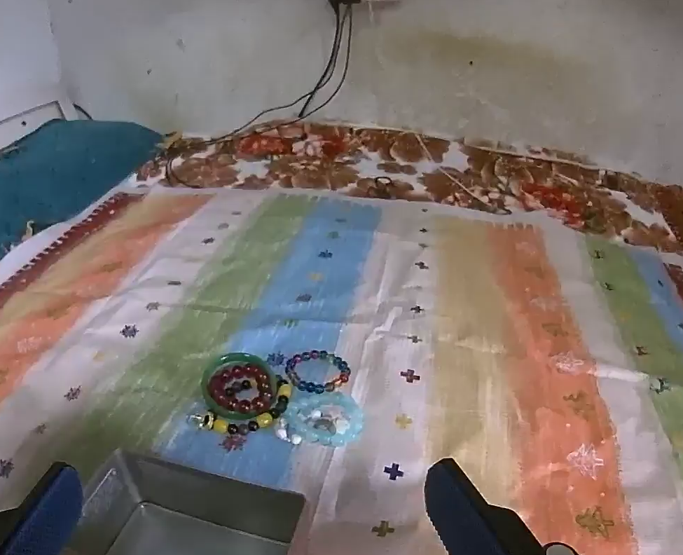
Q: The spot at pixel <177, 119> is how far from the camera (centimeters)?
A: That's 113.5 centimeters.
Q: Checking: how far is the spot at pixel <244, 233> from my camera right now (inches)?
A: Around 27.5 inches.
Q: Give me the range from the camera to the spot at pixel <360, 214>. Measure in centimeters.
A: I'd say 76.6 centimeters.
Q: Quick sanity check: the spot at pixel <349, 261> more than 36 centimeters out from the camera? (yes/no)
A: Yes
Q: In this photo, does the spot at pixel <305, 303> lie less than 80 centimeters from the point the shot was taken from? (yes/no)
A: Yes
